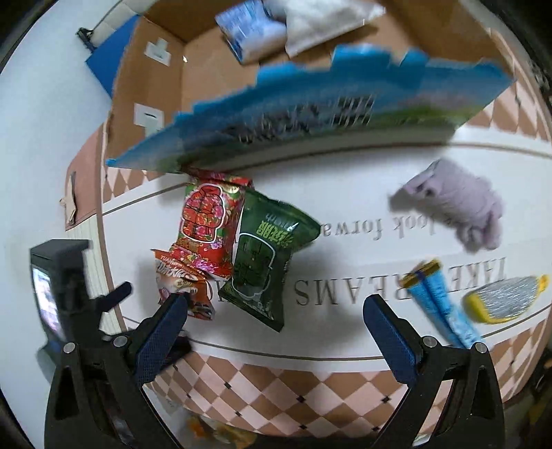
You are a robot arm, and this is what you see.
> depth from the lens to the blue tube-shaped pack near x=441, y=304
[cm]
It's roughly 15.0 cm from the lens.
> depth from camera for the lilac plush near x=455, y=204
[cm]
Depth: 12.8 cm.
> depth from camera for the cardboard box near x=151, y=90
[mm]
The camera is 179 mm from the cardboard box near x=151, y=90.
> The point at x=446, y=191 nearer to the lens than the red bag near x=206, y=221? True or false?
true
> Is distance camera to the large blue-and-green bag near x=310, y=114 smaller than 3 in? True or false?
false
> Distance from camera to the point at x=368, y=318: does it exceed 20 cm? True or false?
false
